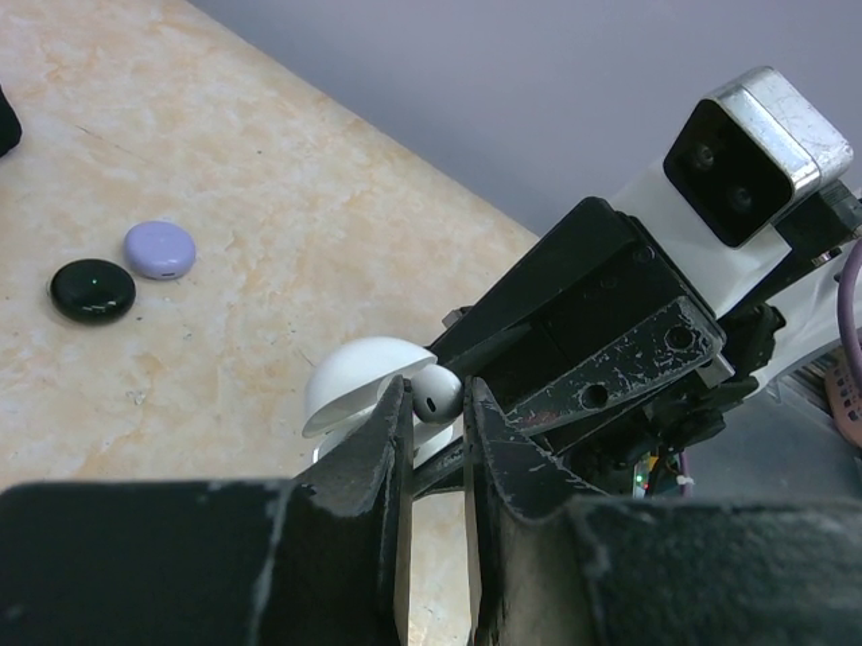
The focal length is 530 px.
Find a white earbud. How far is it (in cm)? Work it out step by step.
Location: (438, 390)
Opposite edges: (434, 364), (440, 423)
Apparent span = √((440 − 434)² + (423 − 364)²) = 59 px
True span ≈ 1.6 cm
Distance = focal length × true span / apparent span = 530 × 1.6 / 59 = 14.4 cm
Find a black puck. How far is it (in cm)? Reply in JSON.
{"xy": [90, 290], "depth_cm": 34.4}
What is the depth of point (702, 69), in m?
0.551
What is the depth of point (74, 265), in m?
0.348
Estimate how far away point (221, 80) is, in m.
0.571
